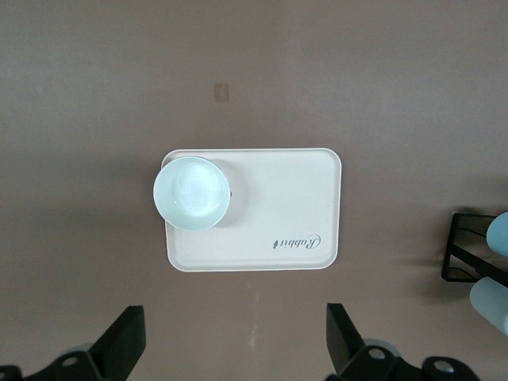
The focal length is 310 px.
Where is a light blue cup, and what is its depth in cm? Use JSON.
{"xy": [496, 238], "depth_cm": 47.6}
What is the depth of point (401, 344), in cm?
61.4
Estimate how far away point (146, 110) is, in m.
0.509
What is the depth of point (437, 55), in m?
0.502
